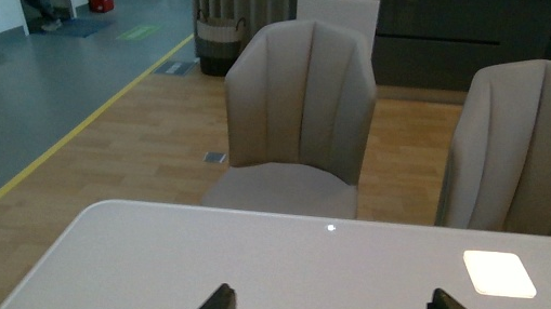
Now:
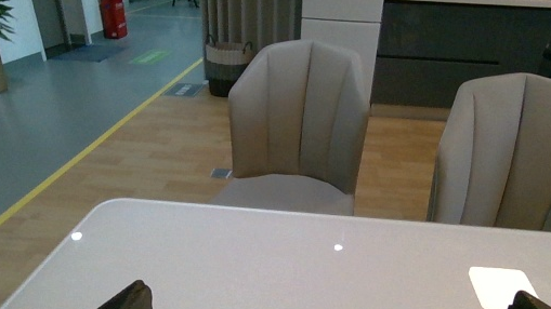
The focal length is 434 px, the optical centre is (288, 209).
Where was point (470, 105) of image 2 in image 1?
[486, 94]
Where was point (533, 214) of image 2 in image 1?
[546, 209]
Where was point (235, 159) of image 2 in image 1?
[232, 147]
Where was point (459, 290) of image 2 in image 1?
[488, 306]
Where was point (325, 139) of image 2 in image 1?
[327, 127]
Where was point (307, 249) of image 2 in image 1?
[320, 258]
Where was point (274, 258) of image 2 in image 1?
[284, 270]
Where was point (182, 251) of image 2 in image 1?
[182, 261]
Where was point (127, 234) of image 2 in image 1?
[120, 241]
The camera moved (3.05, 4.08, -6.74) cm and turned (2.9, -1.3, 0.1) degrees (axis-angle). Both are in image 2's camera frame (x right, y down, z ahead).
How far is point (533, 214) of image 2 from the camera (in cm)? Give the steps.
Match in image 1: (546, 209)
Lens distortion: small
Corrected for the turn = (546, 209) rotated by (-2.9, 1.3, -0.1) degrees = (560, 231)
Parallax in x = 560 - 533 = 27 px
Pixels from centre = 560 - 288 = 272 px
Depth = (focal length * move right - pixels from centre * move ahead) / parallax = (434 * 3.05 - 272 * (-6.74)) / 27 = (1323.7 - (-1833.28)) / 27 = 3156.98 / 27 = 116.9 cm
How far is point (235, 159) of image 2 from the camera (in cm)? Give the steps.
Match in image 1: (232, 147)
Lens distortion: small
Corrected for the turn = (232, 147) rotated by (-2.9, 1.3, -0.1) degrees = (242, 169)
Parallax in y = 169 - 159 = 10 px
Pixels from centre = 169 - 209 = -40 px
Depth = (focal length * move down - pixels from centre * move ahead) / parallax = (434 * 4.08 - (-40) * (-6.74)) / 10 = (1770.72 - 269.6) / 10 = 1501.12 / 10 = 150.1 cm
